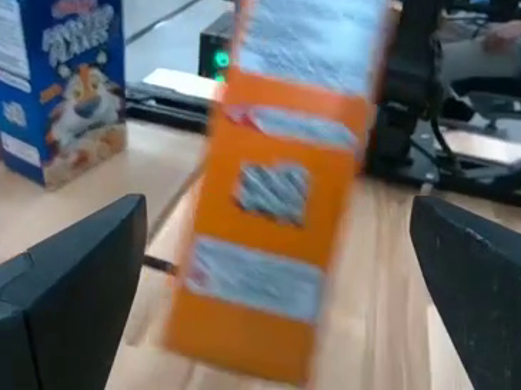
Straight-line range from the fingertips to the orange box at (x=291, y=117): 1 inch.
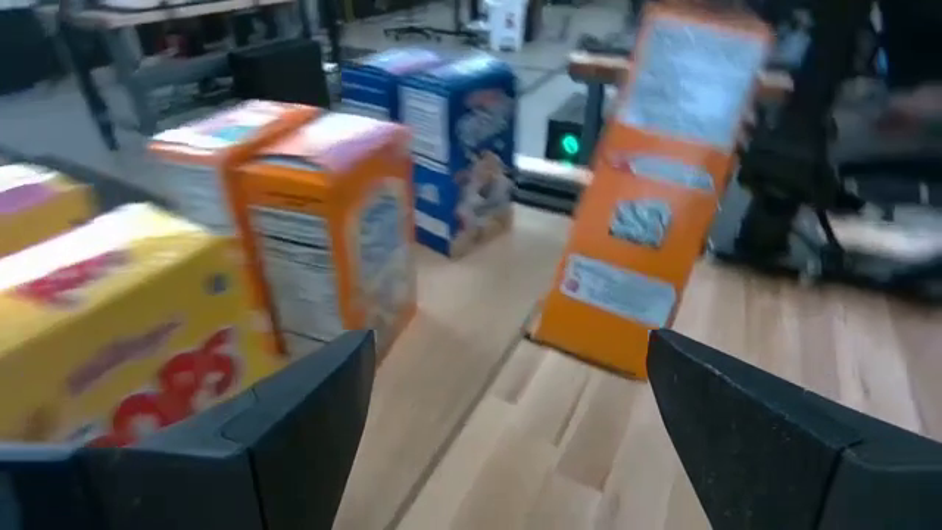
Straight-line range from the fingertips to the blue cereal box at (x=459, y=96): 9 inches.
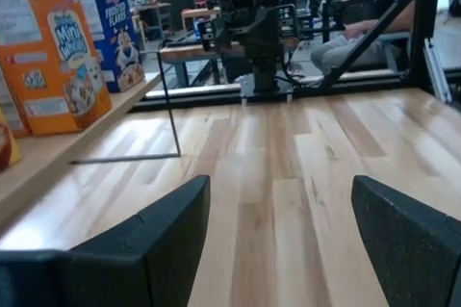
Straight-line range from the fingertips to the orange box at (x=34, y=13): 10 inches.
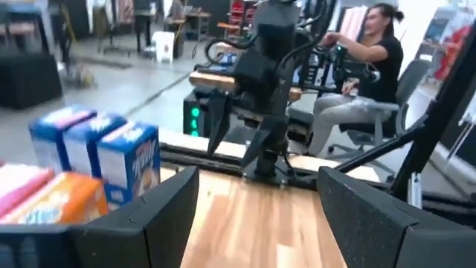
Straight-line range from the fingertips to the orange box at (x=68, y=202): 7 inches.
